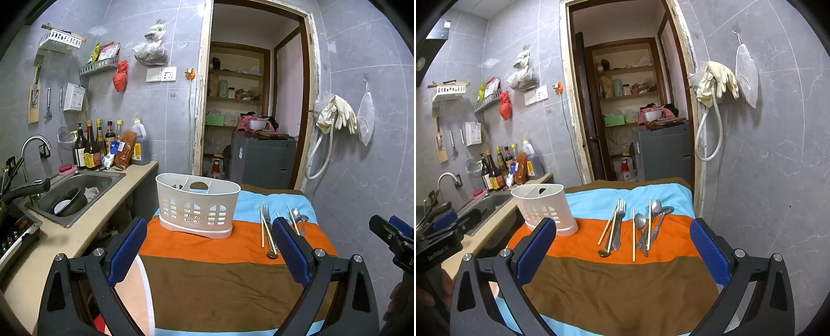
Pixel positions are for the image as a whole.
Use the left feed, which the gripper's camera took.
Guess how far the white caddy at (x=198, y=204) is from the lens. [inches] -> 13 in.
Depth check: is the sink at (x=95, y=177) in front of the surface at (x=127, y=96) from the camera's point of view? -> Yes.
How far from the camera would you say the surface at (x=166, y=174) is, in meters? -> 0.38 m.
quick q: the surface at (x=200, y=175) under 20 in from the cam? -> No.
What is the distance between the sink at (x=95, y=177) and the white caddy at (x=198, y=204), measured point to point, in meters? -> 0.64 m.
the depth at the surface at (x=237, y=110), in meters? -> 2.06 m.
